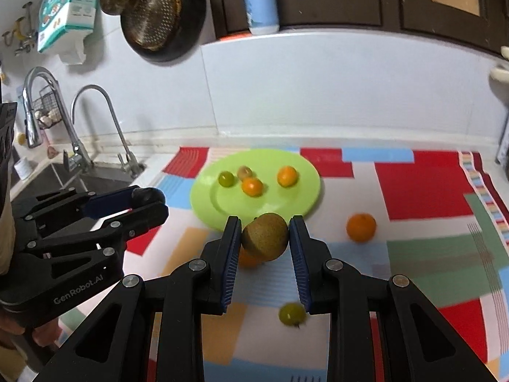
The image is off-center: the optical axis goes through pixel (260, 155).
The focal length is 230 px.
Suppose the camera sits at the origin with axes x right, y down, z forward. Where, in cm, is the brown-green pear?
0.0, 3.8, 11.0
